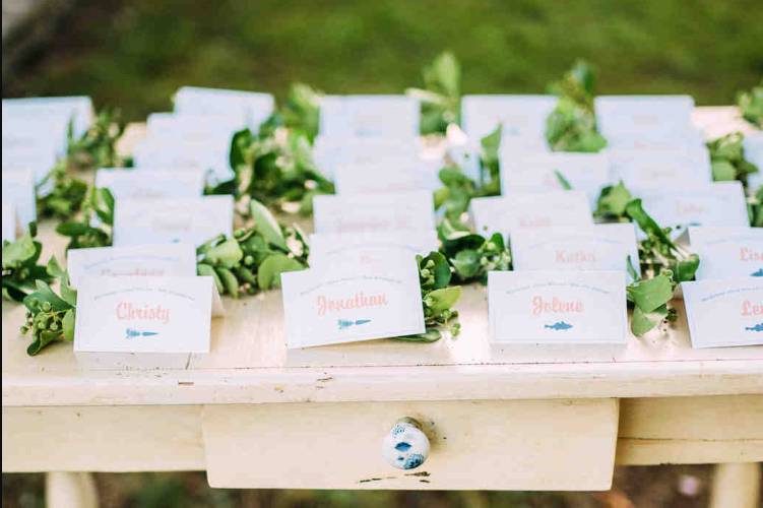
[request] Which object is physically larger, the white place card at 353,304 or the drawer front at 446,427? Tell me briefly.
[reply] It's the drawer front.
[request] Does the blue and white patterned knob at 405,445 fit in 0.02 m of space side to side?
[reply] No.
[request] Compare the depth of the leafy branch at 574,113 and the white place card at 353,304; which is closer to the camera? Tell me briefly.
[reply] That would be the white place card.
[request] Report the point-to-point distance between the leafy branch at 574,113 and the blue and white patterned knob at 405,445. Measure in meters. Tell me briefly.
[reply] It's about 0.394 m.
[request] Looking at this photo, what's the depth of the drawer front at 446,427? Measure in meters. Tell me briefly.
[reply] The drawer front at 446,427 sits about 0.889 m away.
